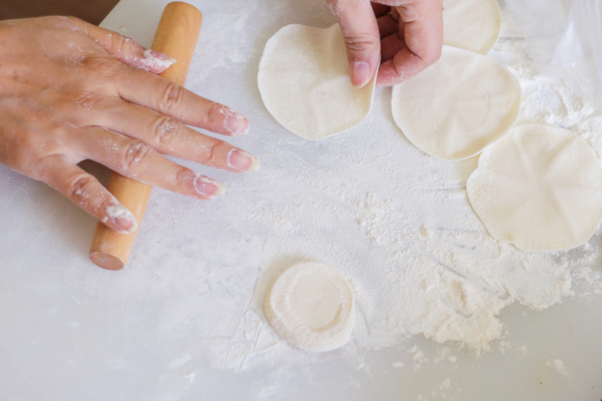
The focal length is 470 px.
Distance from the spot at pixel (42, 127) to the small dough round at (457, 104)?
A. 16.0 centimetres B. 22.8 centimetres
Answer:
B
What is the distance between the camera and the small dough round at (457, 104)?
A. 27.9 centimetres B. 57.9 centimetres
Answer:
A
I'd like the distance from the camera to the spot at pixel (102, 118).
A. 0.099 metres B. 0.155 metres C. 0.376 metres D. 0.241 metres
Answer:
D
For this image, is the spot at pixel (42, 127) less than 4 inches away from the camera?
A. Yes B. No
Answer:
B
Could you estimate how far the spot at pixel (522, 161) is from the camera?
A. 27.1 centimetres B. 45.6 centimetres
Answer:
A
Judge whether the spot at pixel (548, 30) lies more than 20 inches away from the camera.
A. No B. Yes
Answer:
A
